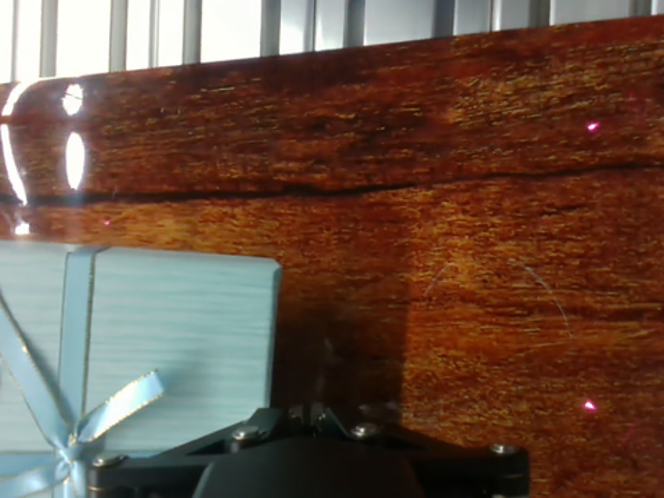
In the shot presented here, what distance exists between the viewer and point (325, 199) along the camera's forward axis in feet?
0.945

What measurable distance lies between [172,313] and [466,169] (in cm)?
13.9

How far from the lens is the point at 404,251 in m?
0.281

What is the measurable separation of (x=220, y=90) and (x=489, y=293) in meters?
0.157

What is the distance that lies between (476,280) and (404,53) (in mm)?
105

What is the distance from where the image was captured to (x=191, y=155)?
30.2 centimetres

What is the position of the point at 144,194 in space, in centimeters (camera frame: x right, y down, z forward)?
(-9.3, -2.7, 30.8)

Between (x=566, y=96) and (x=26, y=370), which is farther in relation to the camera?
(x=566, y=96)

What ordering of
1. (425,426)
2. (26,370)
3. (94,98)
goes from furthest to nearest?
(94,98) > (425,426) > (26,370)

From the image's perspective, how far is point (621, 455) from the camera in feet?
0.864

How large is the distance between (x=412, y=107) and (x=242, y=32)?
0.296ft

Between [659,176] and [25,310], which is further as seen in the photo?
[659,176]

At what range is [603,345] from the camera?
0.866 feet

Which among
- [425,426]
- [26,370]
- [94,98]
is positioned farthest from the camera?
[94,98]

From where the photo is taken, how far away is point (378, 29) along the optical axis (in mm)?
283

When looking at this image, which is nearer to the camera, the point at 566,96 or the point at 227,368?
the point at 227,368

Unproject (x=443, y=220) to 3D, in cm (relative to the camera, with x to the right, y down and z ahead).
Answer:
(4.9, -1.3, 27.7)

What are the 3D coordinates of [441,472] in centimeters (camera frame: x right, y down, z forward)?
(2.1, 4.3, 12.1)

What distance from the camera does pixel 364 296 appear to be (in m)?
0.285

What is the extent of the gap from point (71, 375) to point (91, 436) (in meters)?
0.024

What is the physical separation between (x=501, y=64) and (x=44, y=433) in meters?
0.234

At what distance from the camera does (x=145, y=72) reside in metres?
0.307

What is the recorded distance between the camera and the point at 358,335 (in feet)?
0.939
